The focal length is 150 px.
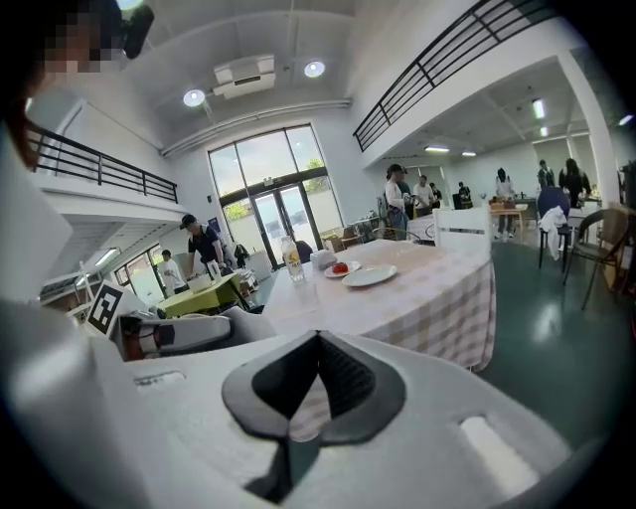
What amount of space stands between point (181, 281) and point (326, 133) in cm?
575.7

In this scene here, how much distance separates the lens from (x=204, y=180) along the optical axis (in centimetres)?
350.2

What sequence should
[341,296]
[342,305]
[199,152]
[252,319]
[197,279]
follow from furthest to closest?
[199,152]
[197,279]
[341,296]
[342,305]
[252,319]

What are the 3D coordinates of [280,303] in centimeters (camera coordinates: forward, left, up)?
(46.7, 12.8, -16.2)

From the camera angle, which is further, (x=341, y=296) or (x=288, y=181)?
(x=288, y=181)

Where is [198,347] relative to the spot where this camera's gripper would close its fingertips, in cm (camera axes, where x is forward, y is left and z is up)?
(0.2, 11.2, -3.9)

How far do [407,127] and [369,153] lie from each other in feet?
5.623

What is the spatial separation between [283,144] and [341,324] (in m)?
5.304

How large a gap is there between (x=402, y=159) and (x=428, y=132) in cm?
194.8

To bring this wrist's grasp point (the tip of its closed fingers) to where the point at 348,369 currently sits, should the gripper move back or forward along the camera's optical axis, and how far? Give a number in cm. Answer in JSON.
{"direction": "back", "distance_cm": 3.5}

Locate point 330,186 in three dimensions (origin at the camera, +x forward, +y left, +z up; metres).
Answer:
(4.560, -0.339, 2.176)

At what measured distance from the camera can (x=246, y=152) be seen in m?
3.821

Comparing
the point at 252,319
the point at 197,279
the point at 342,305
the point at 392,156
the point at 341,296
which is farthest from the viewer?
the point at 392,156

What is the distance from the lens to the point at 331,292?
0.443 meters

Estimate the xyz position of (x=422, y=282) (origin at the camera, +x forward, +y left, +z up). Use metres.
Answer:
(0.330, -0.259, -0.072)

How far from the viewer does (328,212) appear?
464.6 centimetres

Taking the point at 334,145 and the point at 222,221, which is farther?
the point at 334,145

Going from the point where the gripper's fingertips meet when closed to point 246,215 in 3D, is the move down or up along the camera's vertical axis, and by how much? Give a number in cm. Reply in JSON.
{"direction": "up", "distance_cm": 120.9}

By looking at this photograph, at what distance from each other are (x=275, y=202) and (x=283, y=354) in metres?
4.668

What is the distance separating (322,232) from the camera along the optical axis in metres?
4.662

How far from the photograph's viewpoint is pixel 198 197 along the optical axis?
352.1 cm

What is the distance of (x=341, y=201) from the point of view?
447.2cm

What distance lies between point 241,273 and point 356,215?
3.654 m

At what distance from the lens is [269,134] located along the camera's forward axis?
3880 mm

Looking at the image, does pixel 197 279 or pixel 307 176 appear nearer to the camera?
pixel 197 279

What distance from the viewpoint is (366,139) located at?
3.981 m

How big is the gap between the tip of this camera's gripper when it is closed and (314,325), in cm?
23.0
